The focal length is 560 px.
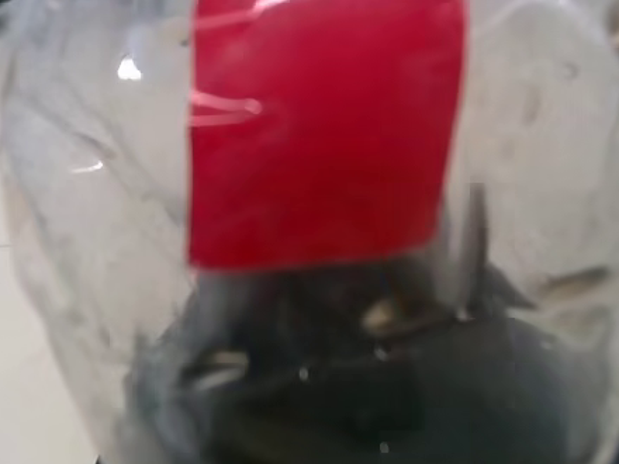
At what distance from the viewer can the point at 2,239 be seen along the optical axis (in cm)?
20.2

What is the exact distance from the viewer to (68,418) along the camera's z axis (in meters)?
0.145

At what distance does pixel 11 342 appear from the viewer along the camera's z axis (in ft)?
0.538

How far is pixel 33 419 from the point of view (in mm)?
145

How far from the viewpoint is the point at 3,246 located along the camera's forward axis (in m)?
0.199
